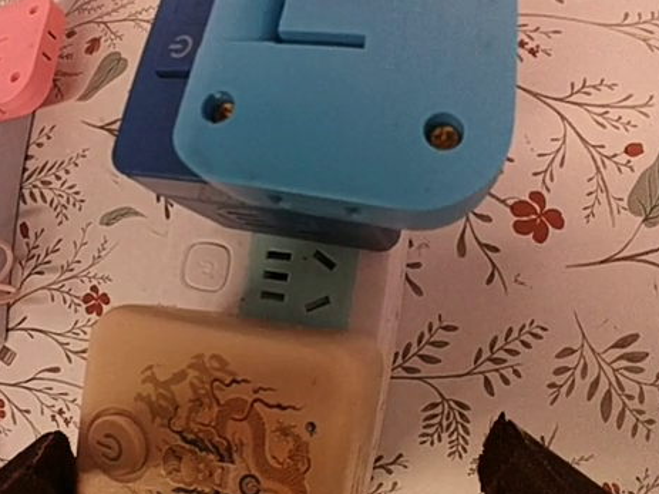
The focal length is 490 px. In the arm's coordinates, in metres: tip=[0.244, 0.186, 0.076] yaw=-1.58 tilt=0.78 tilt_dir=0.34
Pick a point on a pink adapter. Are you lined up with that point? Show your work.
Pink adapter: pixel (9, 77)
Where the gripper would land if it went straight down: (279, 462)
Gap right in the image ≈ -0.138 m
Gap up in the image ≈ 0.142 m
Image right, in the arm's axes = (cos(yaw), sin(yaw)) = (cos(-1.58), sin(-1.58)) = (-0.009, -1.000)
Image up, in the arm's axes = (-sin(yaw), cos(yaw)) = (1.000, -0.009)
Move = gap right · image right + gap up · image up = -0.138 · (-0.009, -1.000) + 0.142 · (1.000, -0.009) = (0.143, 0.137) m
New position = tip + move = (0.244, 0.186) + (0.143, 0.137) = (0.387, 0.323) m
Distance to move = √(0.143² + 0.137²) = 0.198 m
Lined up (within 0.02 m)? 0.198 ≥ 0.02, so no
